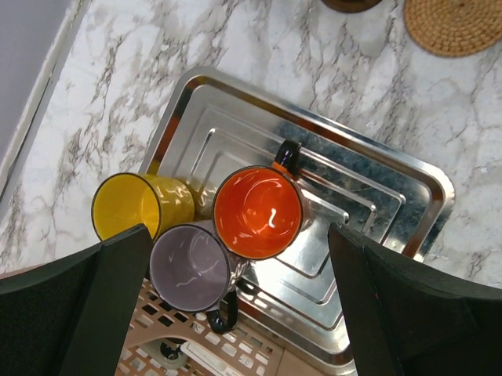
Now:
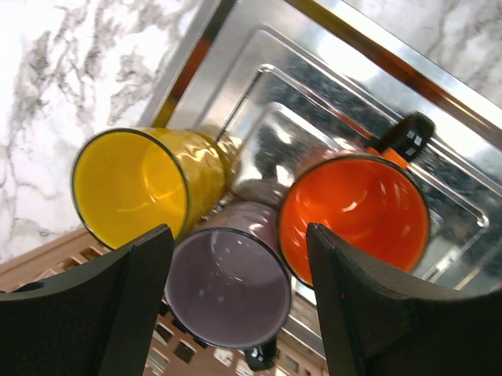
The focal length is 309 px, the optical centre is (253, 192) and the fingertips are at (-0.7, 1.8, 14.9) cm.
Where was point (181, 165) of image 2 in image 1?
[157, 193]
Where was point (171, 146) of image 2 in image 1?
[154, 183]
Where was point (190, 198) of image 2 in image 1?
[161, 212]
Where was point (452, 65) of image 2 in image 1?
[326, 110]
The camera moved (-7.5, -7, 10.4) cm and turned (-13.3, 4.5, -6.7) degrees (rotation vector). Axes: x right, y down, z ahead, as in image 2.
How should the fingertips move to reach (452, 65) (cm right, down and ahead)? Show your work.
Same point in image 1: (326, 110)
Lens distortion: small
Corrected for the turn = (326, 110) rotated by (13.3, -4.5, 6.7) degrees = (320, 38)
Shift in x = 320 - 452 = -132 px
Pixels from centre = 320 - 253 = 67 px
Depth = (focal length × move right - pixels from centre × move ahead) / shift = (309 × (-7.5) - 67 × 10.4) / (-132) = (-2317.5 - 696.8) / (-132) = -3014.3 / (-132) = 22.8 cm
Right of the camera ≈ 14.8 cm
Down from the camera ≈ -9.6 cm
From the fingertips = (right, down, depth) - fingertips = (14.8, -9.6, 22.8) - (-0.7, 1.8, 14.9) = (15.5, -11.4, 7.9) cm
Between the fingers? no
